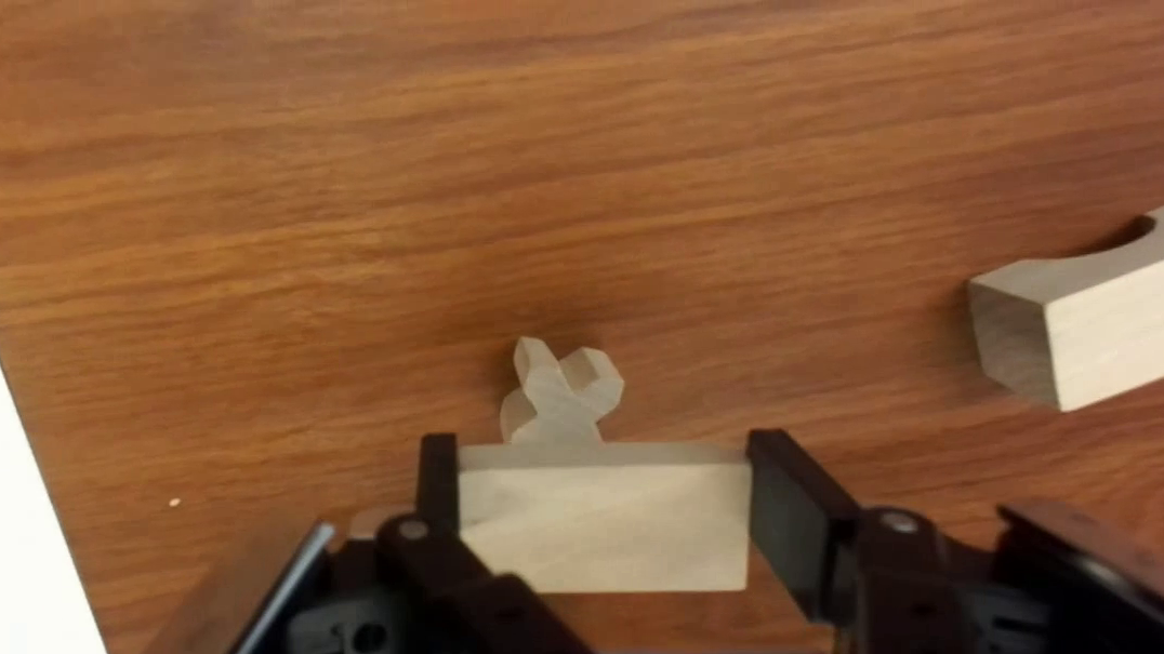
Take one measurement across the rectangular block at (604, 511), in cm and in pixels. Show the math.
True span ≈ 3.2 cm
Edges: (604, 443), (604, 591)
Apparent span = 591 - 443 = 148 px
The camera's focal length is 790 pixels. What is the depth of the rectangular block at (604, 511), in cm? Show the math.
Distance from the camera = focal length × true span / apparent span = 790 × 3.2 / 148 = 17.1 cm
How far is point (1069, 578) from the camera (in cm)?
10.8
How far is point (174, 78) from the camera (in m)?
0.194
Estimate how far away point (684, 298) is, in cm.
21.5
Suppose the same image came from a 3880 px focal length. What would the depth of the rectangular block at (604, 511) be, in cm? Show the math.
Distance from the camera = focal length × true span / apparent span = 3880 × 3.2 / 148 = 83.9 cm
